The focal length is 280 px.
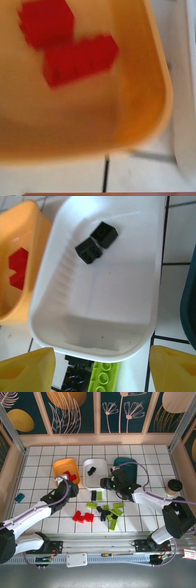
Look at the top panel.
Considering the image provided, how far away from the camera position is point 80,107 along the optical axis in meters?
0.250

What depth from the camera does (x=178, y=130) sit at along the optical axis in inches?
9.33

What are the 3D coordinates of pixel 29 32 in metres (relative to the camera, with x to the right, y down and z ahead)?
(-0.060, -0.057, 0.247)

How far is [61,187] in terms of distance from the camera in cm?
21.9

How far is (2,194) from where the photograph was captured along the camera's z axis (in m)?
0.209

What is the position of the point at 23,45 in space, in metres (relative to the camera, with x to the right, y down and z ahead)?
(-0.070, -0.049, 0.266)

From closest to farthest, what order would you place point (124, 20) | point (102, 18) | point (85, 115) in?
1. point (85, 115)
2. point (124, 20)
3. point (102, 18)

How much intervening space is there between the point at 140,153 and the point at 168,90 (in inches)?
2.86

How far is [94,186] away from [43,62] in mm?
121

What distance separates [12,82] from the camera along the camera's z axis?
0.813 ft

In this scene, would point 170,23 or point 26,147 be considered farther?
point 170,23

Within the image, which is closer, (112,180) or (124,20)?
(112,180)

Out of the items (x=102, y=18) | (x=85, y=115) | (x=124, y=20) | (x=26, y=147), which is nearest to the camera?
(x=26, y=147)

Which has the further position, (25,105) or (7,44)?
(7,44)

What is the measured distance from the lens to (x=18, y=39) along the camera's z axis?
0.880 ft

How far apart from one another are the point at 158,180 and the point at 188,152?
4.0cm

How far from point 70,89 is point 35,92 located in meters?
0.032

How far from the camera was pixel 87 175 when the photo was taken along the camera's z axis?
228 millimetres

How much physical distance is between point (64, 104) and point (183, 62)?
10.9 centimetres

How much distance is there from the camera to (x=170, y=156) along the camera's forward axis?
0.248 metres

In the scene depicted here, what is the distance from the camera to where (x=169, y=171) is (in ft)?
0.794

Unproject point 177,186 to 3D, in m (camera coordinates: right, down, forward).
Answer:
(0.069, 0.077, 0.237)

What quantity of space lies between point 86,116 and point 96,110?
0.038ft
